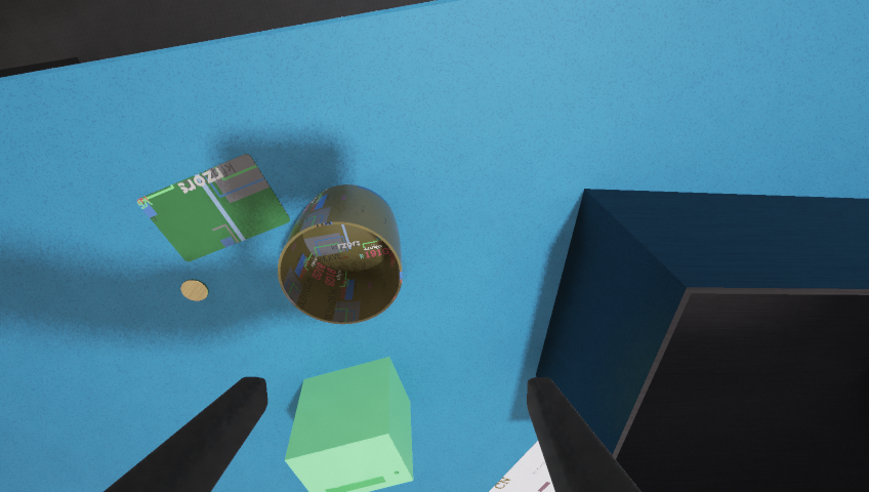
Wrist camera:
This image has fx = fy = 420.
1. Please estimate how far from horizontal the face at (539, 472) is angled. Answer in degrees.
0°.
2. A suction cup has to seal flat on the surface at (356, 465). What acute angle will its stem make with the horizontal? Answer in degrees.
90°.
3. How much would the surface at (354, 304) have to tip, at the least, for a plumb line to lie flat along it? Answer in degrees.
1°.
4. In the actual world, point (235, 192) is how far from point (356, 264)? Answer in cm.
9.6 cm.
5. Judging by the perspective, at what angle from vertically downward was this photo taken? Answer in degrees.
30°.
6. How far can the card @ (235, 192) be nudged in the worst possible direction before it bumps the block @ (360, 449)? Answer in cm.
14.2 cm.
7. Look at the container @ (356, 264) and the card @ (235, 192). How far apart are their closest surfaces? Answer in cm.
0.9 cm.
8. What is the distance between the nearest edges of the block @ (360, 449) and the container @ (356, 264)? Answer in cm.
9.5 cm.
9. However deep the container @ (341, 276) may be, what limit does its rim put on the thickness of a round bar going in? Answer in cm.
7.0 cm.
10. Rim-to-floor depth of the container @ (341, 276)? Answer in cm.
5.6 cm.
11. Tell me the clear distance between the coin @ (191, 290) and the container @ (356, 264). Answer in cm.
8.7 cm.
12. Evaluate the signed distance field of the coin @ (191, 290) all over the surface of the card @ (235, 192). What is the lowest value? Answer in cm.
1.6 cm.
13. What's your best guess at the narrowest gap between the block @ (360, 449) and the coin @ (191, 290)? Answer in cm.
11.2 cm.
